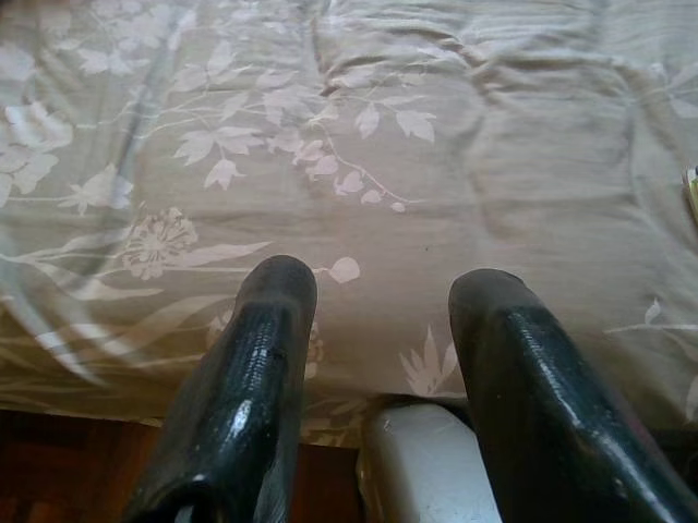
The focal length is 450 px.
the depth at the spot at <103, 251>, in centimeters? Approx. 33.6 centimeters
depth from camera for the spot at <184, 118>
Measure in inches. Approx. 15.1 inches
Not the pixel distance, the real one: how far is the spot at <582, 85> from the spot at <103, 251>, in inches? Approx. 16.9 inches
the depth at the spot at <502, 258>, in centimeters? Approx. 31.9 centimeters
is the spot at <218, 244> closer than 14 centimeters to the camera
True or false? False
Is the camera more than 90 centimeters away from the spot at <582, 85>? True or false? False
